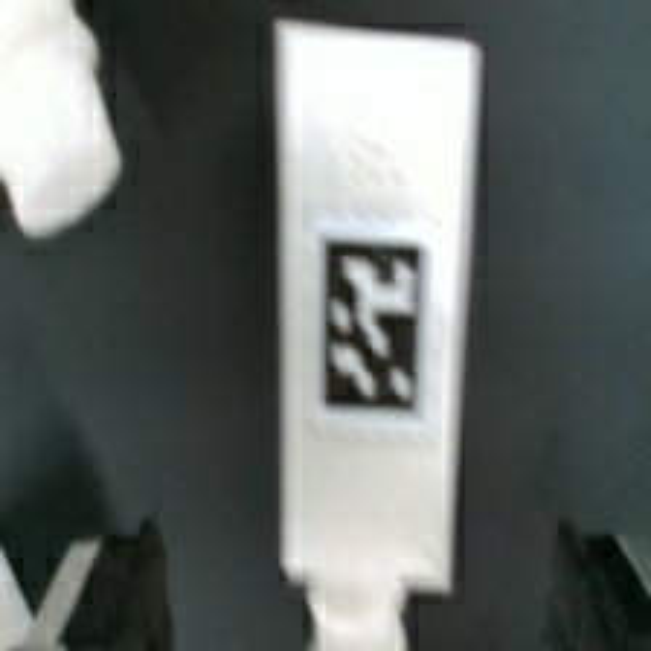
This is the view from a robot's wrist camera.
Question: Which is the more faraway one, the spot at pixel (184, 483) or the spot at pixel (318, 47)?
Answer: The spot at pixel (184, 483), I'd say.

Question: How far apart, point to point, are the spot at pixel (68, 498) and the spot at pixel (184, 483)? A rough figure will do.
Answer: Around 4 cm, point to point.

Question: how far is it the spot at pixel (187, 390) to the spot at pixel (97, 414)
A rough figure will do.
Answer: approx 3 cm

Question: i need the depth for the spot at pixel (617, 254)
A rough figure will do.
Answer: Roughly 13 cm from the viewpoint.

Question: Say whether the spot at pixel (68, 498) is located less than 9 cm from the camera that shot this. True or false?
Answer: False.

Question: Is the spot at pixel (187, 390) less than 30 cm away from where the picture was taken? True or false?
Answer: True.

